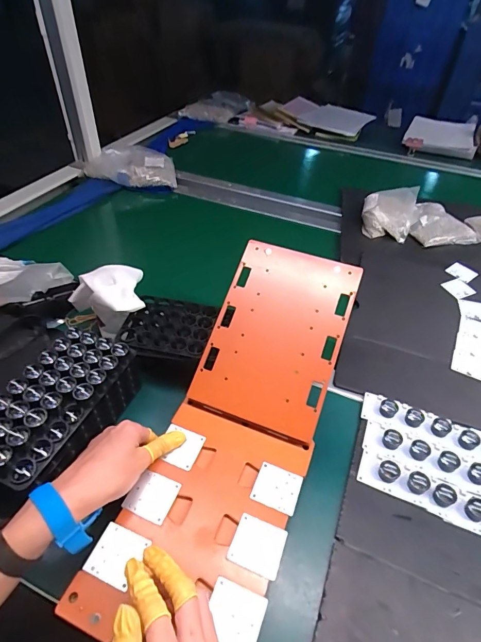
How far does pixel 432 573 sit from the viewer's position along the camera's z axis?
38.0cm

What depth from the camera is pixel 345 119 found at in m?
1.330

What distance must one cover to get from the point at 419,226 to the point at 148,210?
65.4 centimetres

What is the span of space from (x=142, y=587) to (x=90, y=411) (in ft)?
0.666

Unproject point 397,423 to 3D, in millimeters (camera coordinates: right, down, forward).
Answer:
(207, 136, 494)

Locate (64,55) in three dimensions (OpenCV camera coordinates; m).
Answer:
(-0.488, -0.733, 1.037)

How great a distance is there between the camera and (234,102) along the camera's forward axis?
1324 millimetres

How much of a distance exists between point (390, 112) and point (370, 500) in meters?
2.280

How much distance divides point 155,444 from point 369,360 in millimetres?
343

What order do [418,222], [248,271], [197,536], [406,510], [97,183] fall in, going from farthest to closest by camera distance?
[97,183] > [418,222] > [248,271] > [406,510] > [197,536]

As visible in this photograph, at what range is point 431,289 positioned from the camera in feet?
2.296

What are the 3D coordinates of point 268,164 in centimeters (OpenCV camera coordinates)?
(10.0, -55.6, 132.9)

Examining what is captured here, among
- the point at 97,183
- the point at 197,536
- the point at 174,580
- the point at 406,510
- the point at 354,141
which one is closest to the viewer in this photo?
the point at 174,580

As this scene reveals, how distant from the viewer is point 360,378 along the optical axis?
0.555 meters

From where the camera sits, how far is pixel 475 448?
476mm

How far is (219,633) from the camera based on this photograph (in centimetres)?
31.7

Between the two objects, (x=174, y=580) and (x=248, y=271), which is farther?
(x=248, y=271)

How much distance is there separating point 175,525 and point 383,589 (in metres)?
0.214

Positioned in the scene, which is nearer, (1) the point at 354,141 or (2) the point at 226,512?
(2) the point at 226,512

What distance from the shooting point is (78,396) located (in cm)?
42.2

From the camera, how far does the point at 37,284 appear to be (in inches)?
23.65

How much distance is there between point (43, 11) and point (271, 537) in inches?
43.86

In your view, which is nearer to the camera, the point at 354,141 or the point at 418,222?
the point at 418,222
